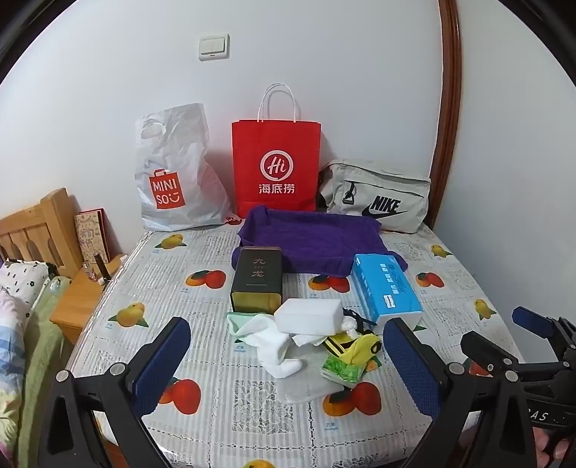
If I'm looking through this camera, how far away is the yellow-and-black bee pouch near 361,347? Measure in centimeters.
26
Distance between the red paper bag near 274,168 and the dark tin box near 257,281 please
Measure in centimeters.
35
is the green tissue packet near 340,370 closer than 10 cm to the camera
No.
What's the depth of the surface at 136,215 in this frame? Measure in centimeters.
72
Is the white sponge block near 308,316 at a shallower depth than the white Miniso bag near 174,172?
Yes.
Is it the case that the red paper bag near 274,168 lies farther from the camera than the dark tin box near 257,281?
Yes.
